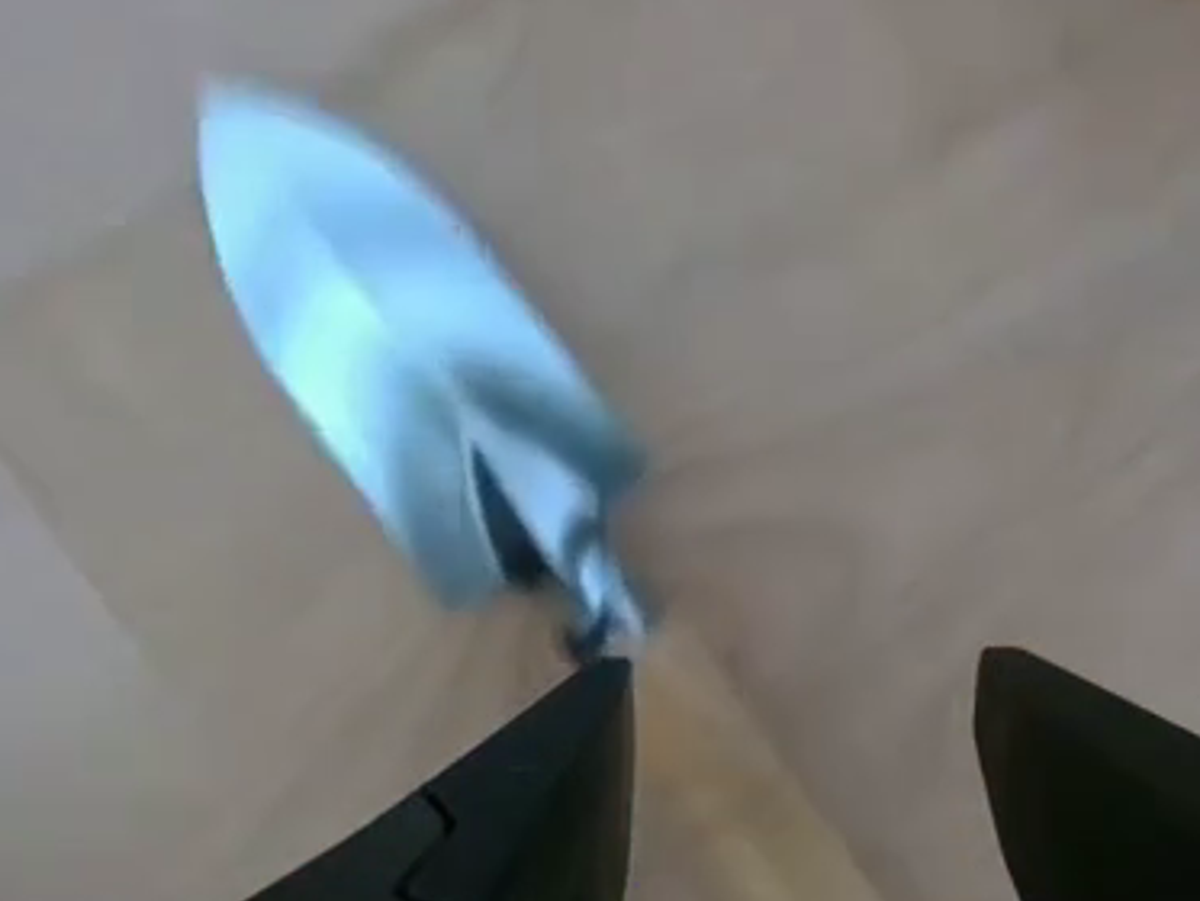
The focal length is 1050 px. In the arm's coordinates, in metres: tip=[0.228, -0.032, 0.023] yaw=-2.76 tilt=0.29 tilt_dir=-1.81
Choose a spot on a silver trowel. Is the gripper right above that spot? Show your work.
Silver trowel: at (410, 394)
Where the gripper would land: (730, 617)
Error right in the picture: about -0.040 m
Error up in the picture: about 0.031 m
Picture right, in the arm's axes = (cos(yaw), sin(yaw)) = (cos(-2.76), sin(-2.76)) = (-0.928, -0.372)
Picture up, in the arm's axes = (-sin(yaw), cos(yaw)) = (0.372, -0.928)
Move = error right * picture right + error up * picture up = -0.040 * (-0.928, -0.372) + 0.031 * (0.372, -0.928) = (0.049, -0.014) m
New position = tip + move = (0.228, -0.032) + (0.049, -0.014) = (0.277, -0.046) m
Distance to move = sqrt(0.049^2 + (-0.014)^2) = 0.051 m
Lined up (within 0.02 m)? 0.051 >= 0.02, so no
